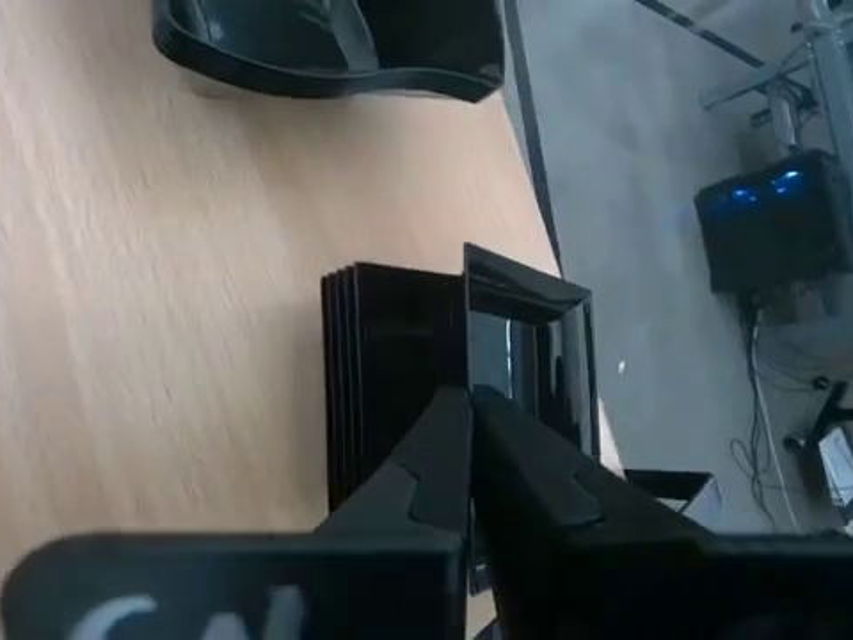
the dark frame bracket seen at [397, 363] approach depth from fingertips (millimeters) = 23
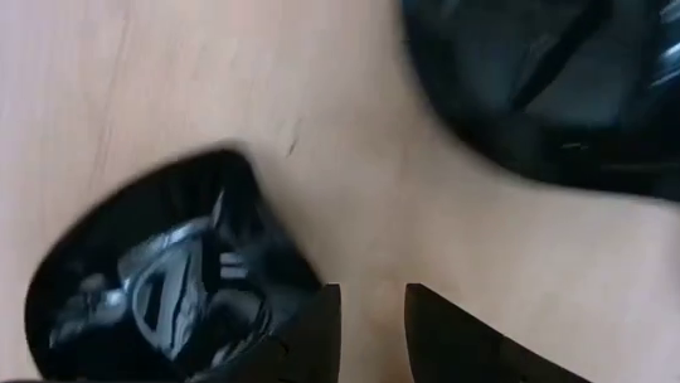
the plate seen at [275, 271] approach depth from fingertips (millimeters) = 10
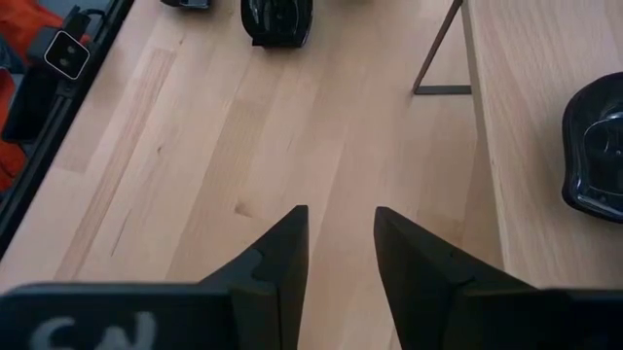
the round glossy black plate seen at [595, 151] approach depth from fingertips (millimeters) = 58
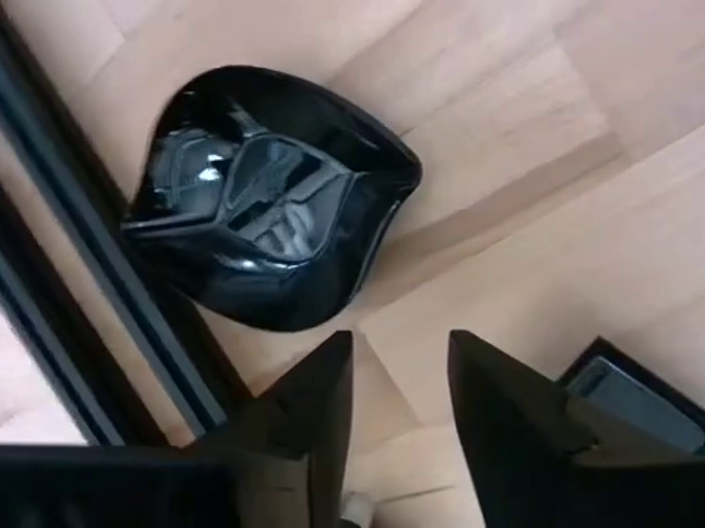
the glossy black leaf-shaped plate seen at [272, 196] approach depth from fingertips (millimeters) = 51
